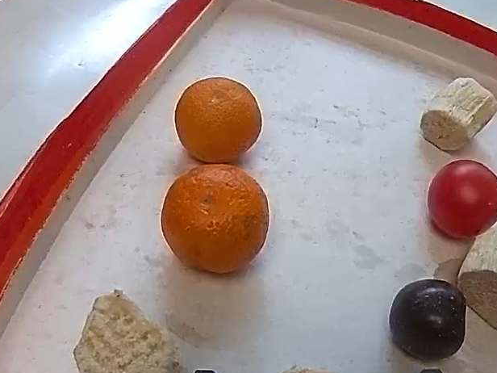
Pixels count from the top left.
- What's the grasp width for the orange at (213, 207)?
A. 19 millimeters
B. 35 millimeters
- B
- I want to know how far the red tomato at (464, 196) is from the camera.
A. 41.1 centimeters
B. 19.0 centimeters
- B
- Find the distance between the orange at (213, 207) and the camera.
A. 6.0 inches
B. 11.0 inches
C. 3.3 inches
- A
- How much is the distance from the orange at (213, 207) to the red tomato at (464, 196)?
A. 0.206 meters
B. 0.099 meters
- B
